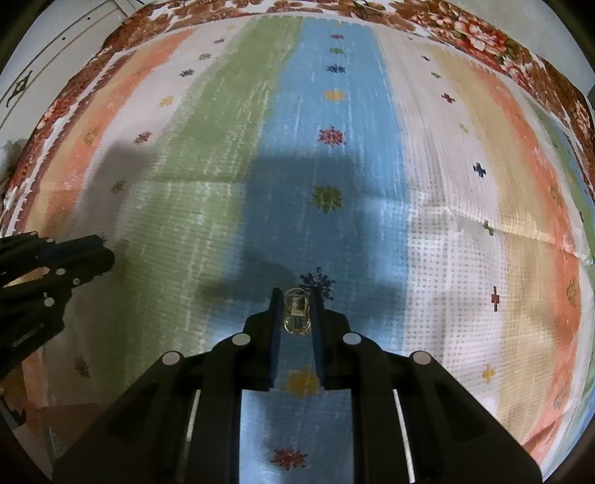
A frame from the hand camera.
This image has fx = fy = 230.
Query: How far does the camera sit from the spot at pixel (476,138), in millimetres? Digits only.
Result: 171
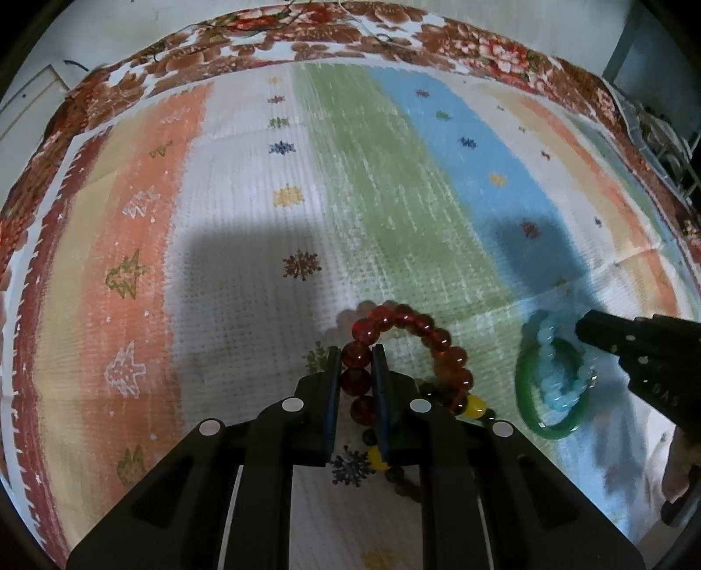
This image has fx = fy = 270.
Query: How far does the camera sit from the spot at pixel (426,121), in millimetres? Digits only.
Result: 248
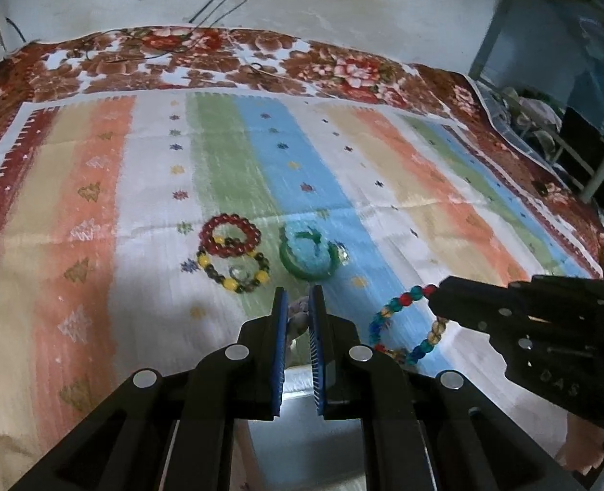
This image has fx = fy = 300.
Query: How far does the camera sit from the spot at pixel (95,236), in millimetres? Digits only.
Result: 291
